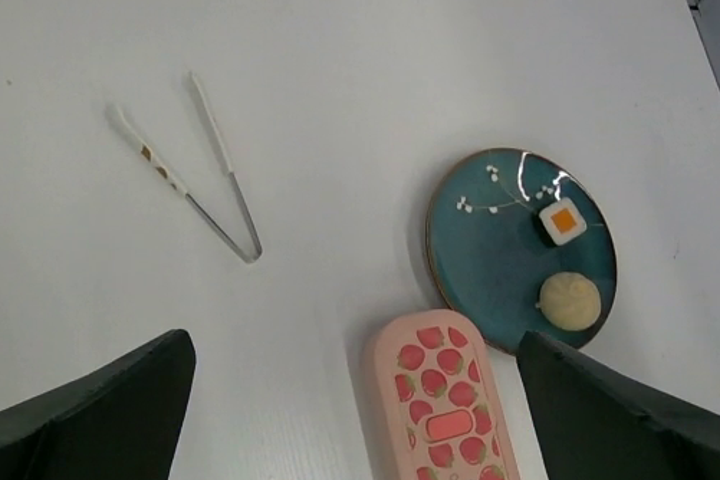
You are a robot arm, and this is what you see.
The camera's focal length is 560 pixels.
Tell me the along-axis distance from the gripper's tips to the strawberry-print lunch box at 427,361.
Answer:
Around 0.163 m.
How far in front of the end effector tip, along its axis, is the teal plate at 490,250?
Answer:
Around 0.299 m.
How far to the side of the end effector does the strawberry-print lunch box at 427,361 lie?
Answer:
0.050 m right.
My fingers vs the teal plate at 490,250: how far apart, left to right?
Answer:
0.122 m right.
